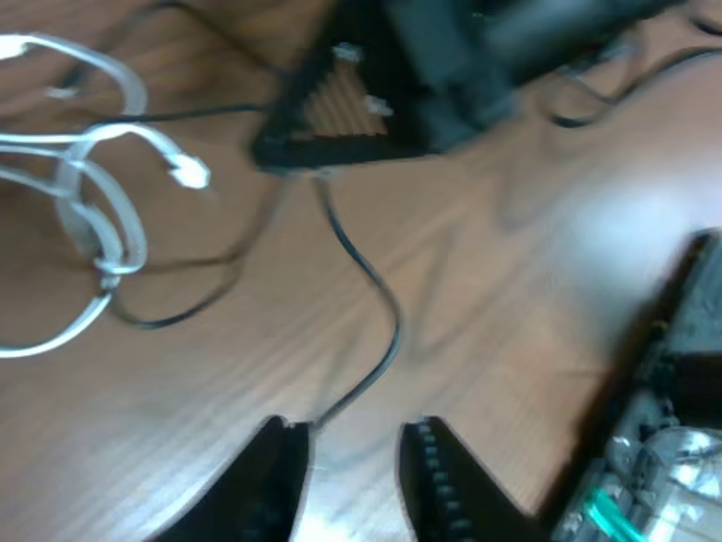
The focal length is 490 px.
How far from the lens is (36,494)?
0.755 feet

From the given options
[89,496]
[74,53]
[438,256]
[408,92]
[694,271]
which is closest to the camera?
[408,92]

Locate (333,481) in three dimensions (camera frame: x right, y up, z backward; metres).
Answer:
(-0.017, -0.128, -0.298)

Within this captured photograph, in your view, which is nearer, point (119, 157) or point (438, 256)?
point (119, 157)

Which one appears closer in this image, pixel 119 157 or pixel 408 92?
pixel 408 92

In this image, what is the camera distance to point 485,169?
40.1 centimetres

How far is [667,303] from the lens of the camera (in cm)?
47.6

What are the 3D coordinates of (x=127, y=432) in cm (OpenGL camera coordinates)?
(-12.2, -8.5, -25.2)

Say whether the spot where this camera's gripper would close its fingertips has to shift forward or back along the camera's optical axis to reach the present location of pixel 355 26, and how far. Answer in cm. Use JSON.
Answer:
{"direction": "forward", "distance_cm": 7.6}

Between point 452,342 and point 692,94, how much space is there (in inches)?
18.50

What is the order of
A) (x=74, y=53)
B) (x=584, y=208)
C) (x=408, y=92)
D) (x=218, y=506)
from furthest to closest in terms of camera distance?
(x=584, y=208) → (x=74, y=53) → (x=408, y=92) → (x=218, y=506)

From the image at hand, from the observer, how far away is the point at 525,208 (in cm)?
41.5

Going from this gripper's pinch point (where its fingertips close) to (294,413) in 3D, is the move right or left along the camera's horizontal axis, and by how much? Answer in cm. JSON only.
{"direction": "left", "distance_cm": 3.8}

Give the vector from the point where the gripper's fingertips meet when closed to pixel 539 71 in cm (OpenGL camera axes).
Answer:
(6.4, 10.3, -7.5)

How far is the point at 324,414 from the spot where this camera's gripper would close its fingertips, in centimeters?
21.6

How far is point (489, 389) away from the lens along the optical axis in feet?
1.192

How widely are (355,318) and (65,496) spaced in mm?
185

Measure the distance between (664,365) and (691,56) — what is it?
405 mm

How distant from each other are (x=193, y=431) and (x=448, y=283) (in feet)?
0.660

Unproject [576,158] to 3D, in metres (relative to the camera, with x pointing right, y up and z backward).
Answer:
(0.202, 0.105, -0.457)

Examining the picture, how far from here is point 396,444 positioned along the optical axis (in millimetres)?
321

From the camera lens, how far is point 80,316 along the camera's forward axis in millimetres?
252

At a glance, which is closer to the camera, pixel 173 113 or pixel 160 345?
pixel 160 345

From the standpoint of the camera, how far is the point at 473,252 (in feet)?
1.248

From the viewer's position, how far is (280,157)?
20.4 centimetres

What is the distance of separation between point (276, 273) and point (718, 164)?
1.827 ft

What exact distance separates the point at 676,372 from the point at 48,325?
44.9cm
